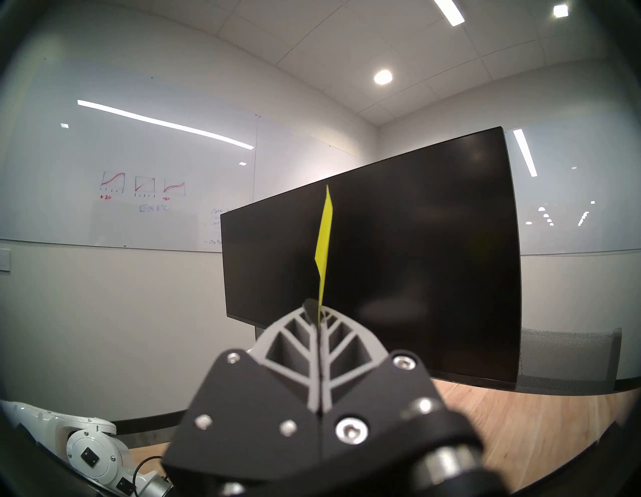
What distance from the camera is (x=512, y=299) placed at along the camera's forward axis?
283 millimetres

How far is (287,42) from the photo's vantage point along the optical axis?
6.362ft

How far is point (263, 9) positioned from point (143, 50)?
95.4cm

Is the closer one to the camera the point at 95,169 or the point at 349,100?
the point at 95,169

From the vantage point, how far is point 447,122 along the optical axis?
8.600 ft

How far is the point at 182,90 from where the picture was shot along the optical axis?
64.33 inches

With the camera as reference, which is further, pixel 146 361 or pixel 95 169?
pixel 146 361

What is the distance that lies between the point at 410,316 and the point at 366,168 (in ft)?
0.866

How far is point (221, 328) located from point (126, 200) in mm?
1100

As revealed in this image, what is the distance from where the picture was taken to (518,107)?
6.608ft

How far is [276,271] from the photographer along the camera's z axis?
0.625 m

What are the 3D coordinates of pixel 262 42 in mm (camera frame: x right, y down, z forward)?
(-480, -1775, 1925)

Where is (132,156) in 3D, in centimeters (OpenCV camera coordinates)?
(-119.1, -56.0, 141.3)

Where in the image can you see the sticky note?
(323, 243)

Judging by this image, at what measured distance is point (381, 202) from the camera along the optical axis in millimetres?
415

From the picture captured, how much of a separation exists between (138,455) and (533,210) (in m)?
2.913

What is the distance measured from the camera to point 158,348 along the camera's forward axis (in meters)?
1.481

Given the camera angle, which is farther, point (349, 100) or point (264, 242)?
point (349, 100)
